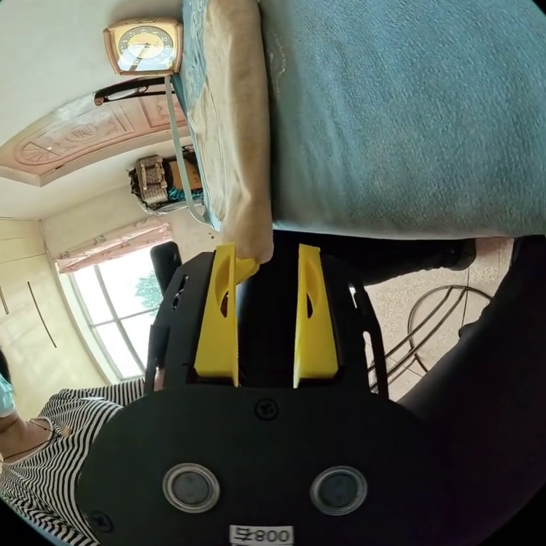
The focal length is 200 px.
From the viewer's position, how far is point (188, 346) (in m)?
0.067

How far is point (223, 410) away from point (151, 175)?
2368mm

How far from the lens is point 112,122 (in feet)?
3.273

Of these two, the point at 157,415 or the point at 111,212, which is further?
the point at 111,212

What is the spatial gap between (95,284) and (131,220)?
1.393 metres

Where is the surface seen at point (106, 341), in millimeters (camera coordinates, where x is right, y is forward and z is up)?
(-3089, 2975, -1367)

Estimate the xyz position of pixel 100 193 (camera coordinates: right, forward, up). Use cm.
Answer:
(-251.1, 216.6, 108.9)

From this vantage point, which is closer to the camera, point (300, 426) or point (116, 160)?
point (300, 426)

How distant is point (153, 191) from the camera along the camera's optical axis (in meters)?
1.816

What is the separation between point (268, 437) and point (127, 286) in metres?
3.721

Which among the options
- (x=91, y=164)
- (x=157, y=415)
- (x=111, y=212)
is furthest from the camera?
(x=111, y=212)

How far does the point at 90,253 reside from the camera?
2.301 m

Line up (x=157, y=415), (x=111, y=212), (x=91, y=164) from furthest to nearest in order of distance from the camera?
(x=111, y=212) > (x=91, y=164) > (x=157, y=415)

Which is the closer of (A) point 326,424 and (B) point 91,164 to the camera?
(A) point 326,424

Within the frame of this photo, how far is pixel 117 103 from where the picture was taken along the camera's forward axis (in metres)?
0.810

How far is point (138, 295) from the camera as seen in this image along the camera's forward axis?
297.8cm

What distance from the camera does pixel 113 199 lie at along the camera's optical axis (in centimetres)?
226.4

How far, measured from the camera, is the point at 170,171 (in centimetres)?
188.9

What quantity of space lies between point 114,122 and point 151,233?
1.718 meters

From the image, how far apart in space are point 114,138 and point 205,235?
1820 mm

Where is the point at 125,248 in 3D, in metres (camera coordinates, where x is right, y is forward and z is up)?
(-2.115, 2.469, 0.304)

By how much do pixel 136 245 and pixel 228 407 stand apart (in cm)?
315.1

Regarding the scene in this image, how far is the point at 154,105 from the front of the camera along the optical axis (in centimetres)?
101.6
